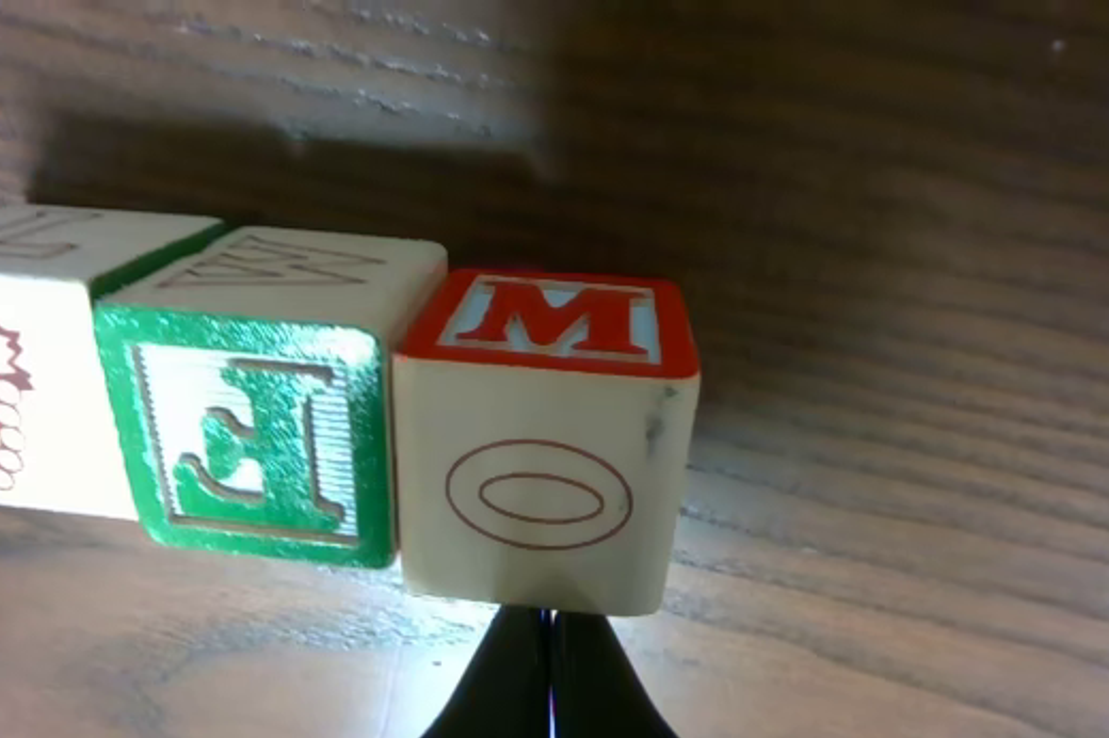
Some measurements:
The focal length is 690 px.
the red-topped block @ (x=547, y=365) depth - 6.4 cm
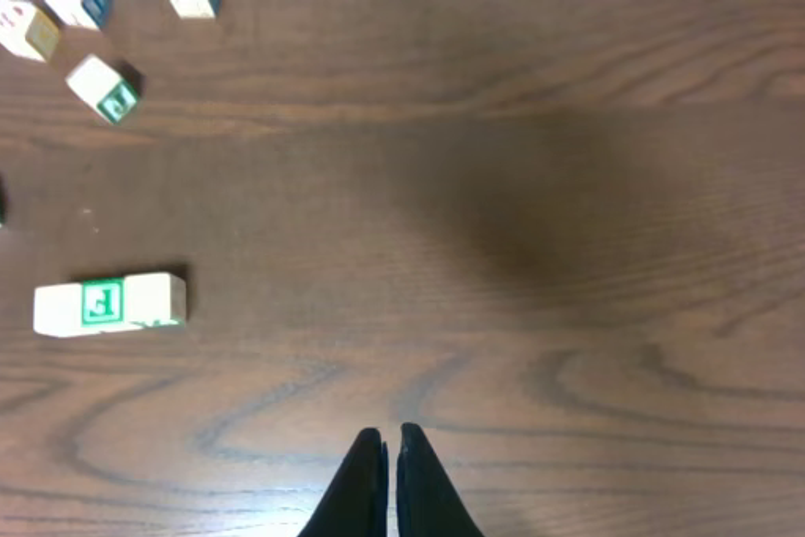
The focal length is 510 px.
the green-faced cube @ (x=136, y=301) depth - 33.5 cm
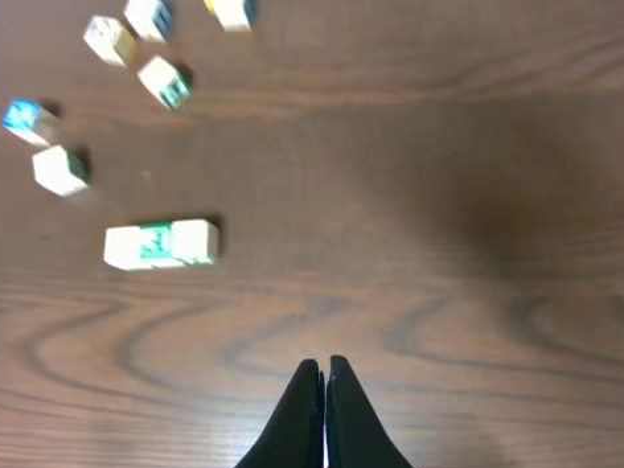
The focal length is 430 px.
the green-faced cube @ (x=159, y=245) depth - 36.2 cm
